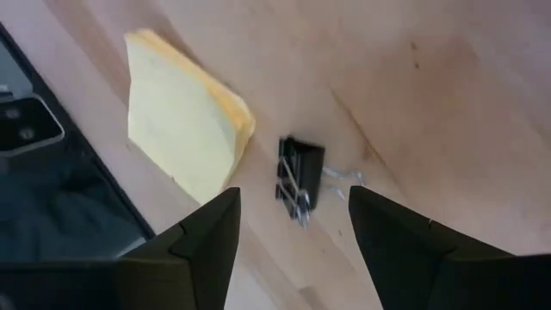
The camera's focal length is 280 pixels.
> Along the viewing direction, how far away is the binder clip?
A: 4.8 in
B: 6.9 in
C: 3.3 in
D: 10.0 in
A
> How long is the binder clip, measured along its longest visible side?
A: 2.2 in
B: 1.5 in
B
